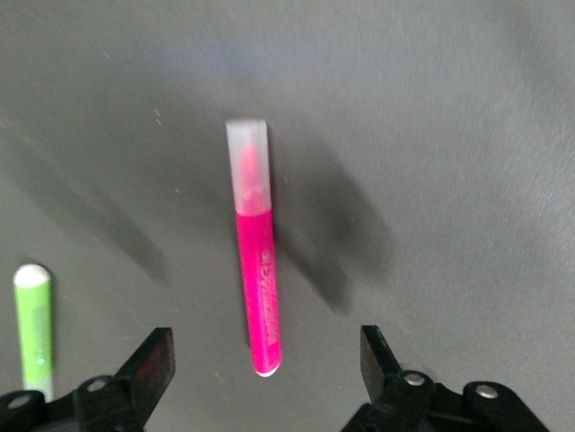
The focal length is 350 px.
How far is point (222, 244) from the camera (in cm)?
16.8
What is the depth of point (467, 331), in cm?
16.1
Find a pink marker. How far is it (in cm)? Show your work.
Position in the image: (255, 271)
Edge pixels: (238, 250), (274, 246)
Span in pixels = √((274 - 238)² + (250 - 246)²) = 36 px
True span ≈ 1.7 cm
Depth = focal length · true span / span in pixels = 350 · 1.7 / 36 = 16.5 cm
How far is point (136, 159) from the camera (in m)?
0.156
